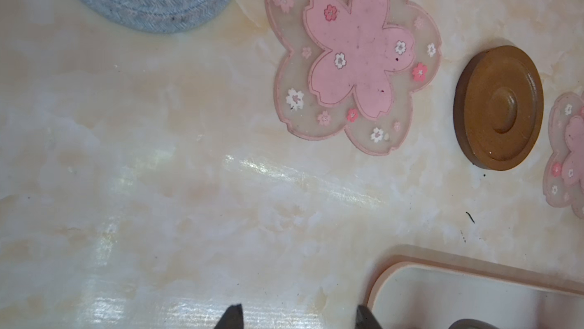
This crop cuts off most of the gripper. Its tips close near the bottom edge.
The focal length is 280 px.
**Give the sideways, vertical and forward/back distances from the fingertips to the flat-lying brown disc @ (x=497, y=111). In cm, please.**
right: 19.1 cm, up: 0.8 cm, forward: 19.4 cm

